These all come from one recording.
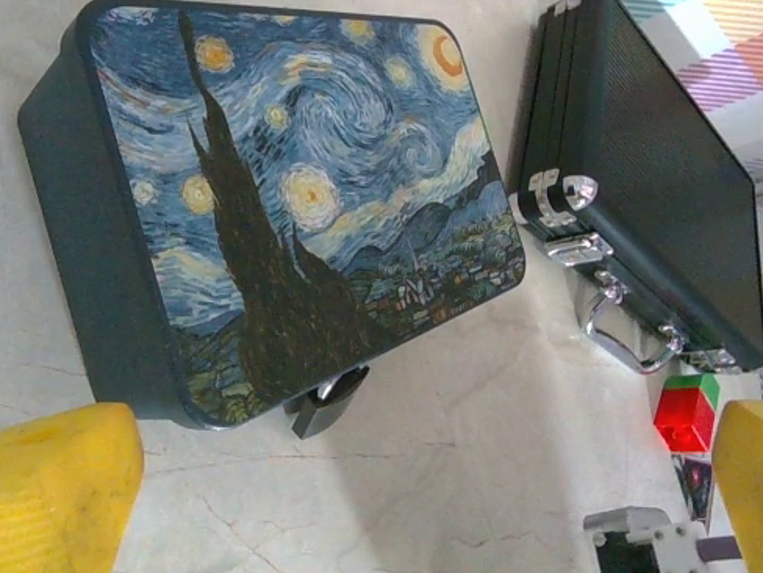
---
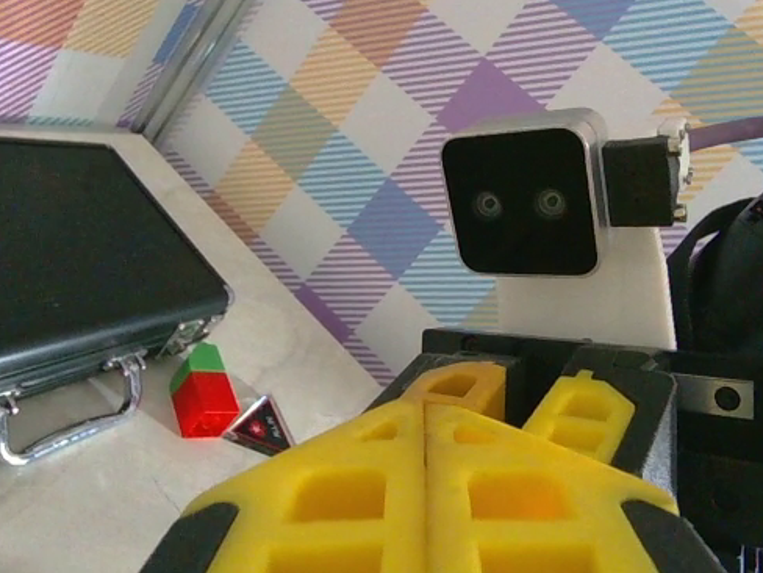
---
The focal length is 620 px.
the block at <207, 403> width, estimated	0.044 m
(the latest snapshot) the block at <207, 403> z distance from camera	0.455 m
